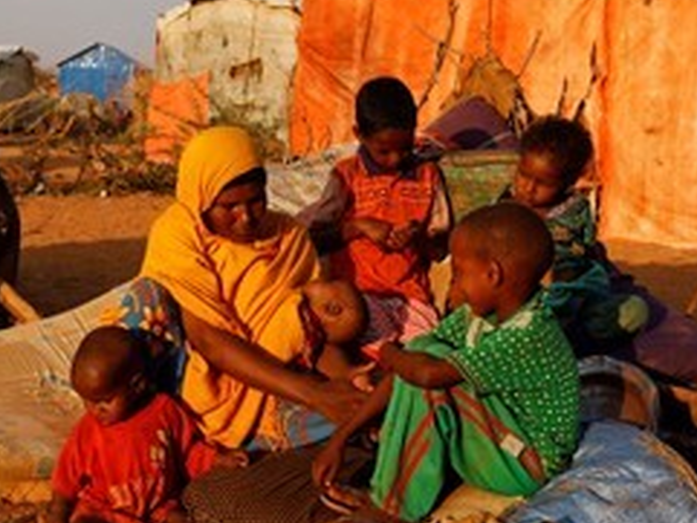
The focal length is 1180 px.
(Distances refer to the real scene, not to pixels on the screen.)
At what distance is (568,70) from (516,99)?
0.58 meters

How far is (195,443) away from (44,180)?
414 inches

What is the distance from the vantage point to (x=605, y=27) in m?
10.5

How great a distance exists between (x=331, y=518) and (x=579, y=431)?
0.75m

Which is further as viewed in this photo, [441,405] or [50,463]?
[50,463]

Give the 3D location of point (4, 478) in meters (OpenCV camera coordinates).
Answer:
(-1.16, 0.73, 3.90)

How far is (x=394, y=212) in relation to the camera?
4.39 metres

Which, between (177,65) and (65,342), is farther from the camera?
(177,65)

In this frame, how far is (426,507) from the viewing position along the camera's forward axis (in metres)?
3.36

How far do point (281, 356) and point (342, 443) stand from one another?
0.46 meters

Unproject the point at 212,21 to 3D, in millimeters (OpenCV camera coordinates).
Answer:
(-1827, -3224, 15581)

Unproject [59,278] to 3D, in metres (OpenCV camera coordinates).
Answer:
(-1.94, 0.12, 7.76)

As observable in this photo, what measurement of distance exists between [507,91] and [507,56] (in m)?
0.37

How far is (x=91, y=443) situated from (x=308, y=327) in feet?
2.63

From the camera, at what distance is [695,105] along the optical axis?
1026cm

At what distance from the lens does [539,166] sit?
4.29m

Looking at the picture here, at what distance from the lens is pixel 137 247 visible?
9.32 metres

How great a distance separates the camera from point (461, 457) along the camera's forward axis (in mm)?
3400

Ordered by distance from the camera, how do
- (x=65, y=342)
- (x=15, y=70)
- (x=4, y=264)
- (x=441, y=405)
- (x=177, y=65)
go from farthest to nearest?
(x=15, y=70)
(x=177, y=65)
(x=4, y=264)
(x=65, y=342)
(x=441, y=405)

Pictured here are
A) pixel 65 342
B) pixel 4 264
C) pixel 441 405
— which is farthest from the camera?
pixel 4 264

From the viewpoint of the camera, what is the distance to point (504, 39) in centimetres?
1088

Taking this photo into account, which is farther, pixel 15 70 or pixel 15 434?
pixel 15 70

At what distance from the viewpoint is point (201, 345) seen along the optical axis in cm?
372
